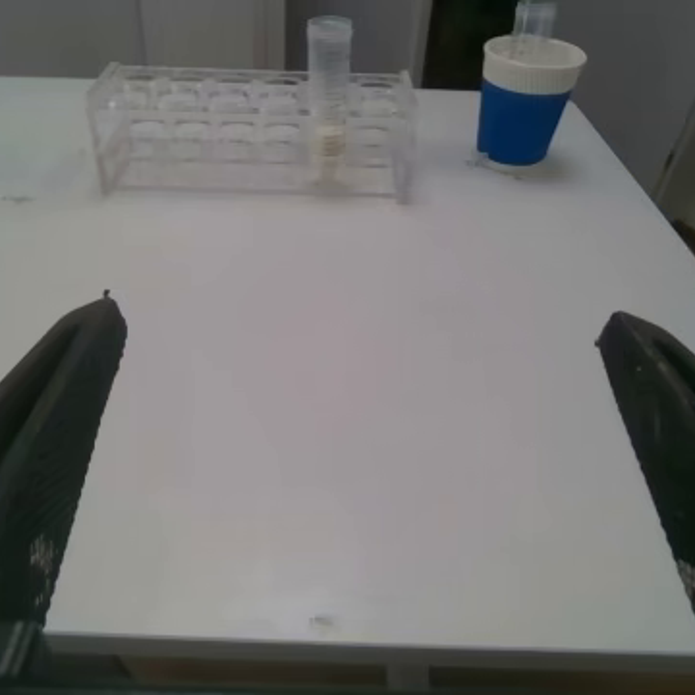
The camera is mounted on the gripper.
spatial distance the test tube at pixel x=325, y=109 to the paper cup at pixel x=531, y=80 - 16.0 centimeters.
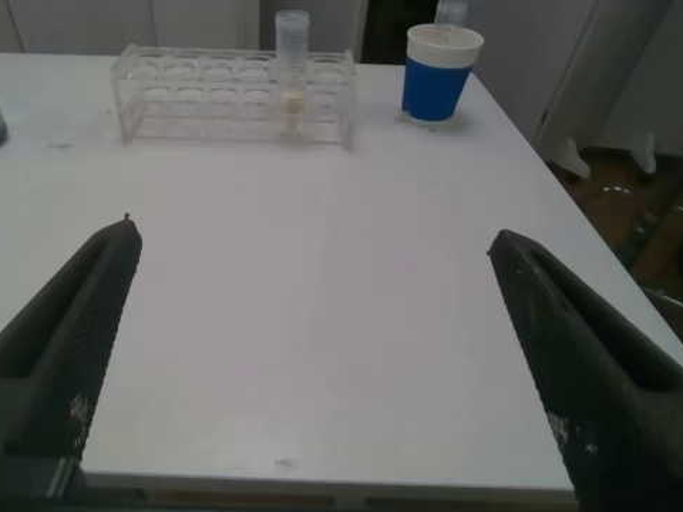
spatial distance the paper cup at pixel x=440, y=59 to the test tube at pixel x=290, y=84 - 15.7 centimeters.
